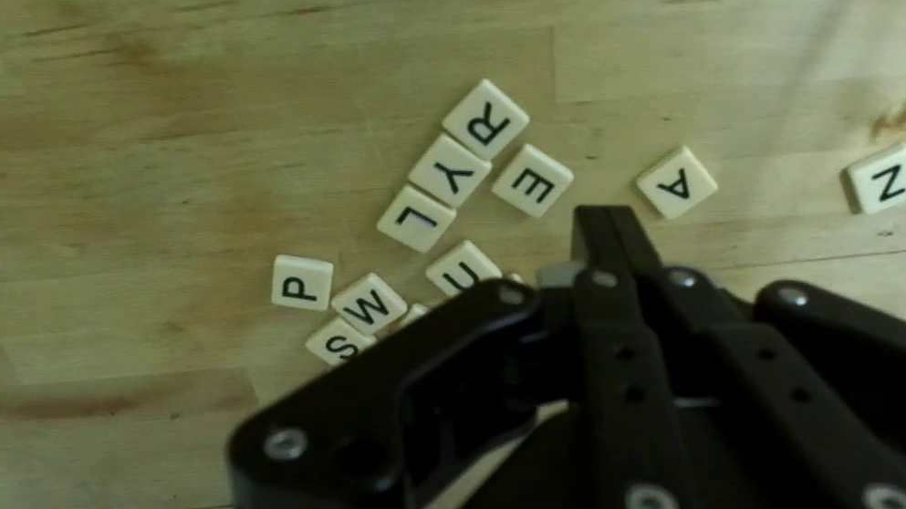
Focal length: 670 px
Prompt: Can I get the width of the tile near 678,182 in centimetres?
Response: 2.0 centimetres

